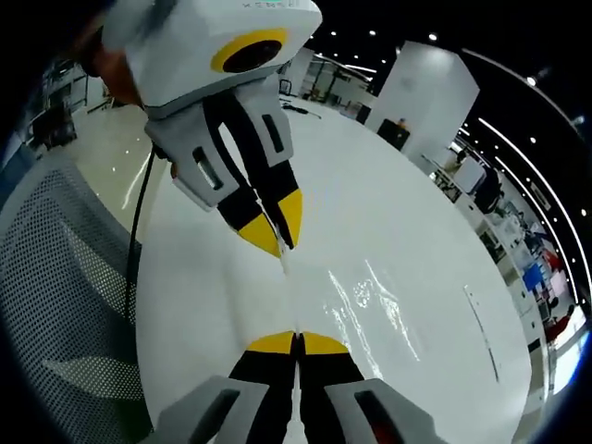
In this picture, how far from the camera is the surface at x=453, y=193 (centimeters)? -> It's roughly 244.2 centimeters from the lens.
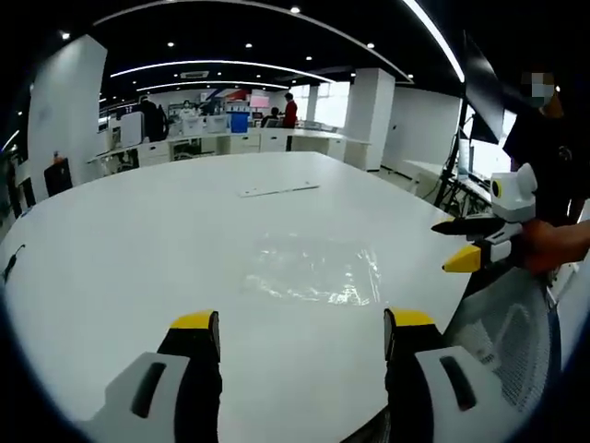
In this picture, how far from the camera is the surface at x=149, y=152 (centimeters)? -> It's roughly 164.2 centimeters from the lens.
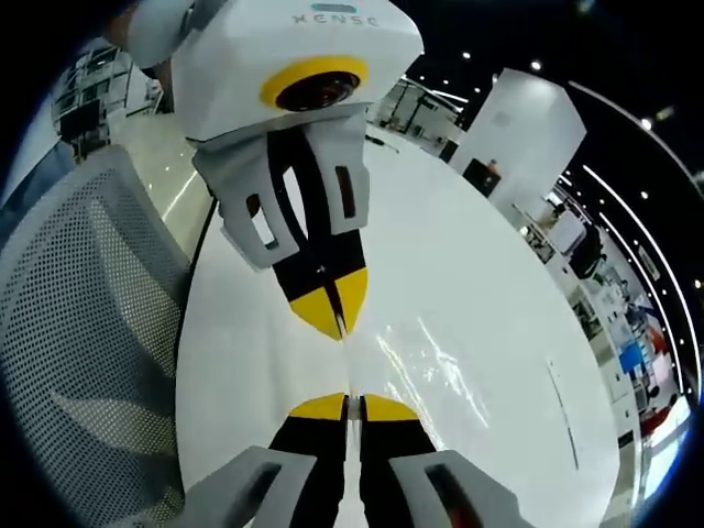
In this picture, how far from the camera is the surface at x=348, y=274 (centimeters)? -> It's roughly 14.0 centimeters from the lens.
